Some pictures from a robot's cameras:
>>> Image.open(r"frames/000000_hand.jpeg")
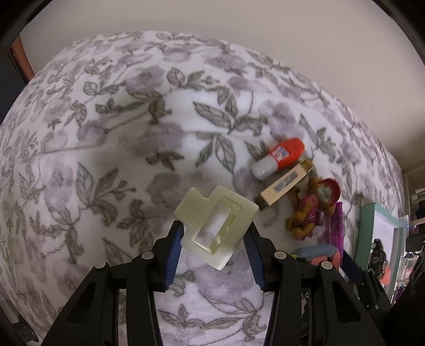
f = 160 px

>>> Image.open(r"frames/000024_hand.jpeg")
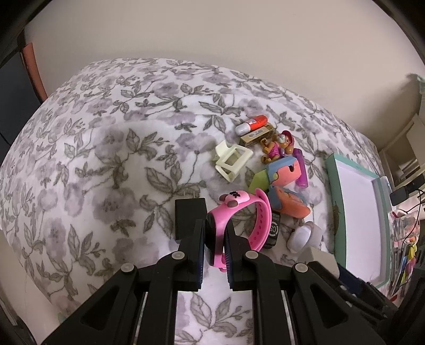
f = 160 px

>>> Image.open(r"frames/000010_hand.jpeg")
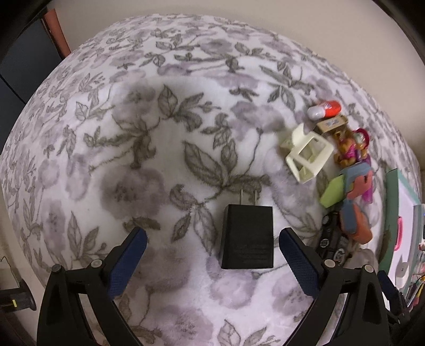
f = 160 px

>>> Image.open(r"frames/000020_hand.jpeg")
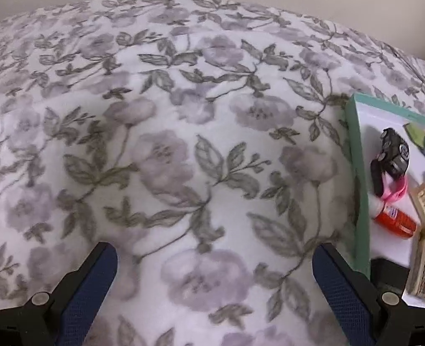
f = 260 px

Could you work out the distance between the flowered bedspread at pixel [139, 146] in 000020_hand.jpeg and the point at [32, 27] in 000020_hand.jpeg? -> The distance is about 493 mm.
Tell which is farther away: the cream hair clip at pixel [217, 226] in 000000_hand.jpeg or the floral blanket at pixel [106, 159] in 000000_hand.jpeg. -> The more distant is the floral blanket.
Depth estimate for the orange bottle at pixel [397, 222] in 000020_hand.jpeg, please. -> Depth: 210 mm.
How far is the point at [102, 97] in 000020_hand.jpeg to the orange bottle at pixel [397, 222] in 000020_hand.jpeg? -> approx 372 mm
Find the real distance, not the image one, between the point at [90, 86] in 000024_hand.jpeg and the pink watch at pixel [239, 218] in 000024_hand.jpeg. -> Roughly 536 mm in a straight line.
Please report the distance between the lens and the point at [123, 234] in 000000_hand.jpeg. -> Maybe 132 mm.
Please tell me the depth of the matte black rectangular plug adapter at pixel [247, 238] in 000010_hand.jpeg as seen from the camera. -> I'd say 115 mm.
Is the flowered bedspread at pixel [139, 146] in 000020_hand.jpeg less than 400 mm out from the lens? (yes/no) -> Yes
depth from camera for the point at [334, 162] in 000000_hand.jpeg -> Roughly 193 mm.
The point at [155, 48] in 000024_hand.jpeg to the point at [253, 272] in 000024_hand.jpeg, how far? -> Best guess: 633 mm.
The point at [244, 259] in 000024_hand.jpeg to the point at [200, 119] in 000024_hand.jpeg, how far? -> Close to 264 mm.
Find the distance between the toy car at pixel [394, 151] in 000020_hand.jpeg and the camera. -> That's 222 mm.
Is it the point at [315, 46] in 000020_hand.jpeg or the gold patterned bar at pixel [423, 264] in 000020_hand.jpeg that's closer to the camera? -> the gold patterned bar at pixel [423, 264] in 000020_hand.jpeg
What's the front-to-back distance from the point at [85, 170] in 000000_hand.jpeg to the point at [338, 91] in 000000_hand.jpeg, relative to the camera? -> 111 mm behind.
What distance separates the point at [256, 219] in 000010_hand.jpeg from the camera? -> I'd say 120 mm.
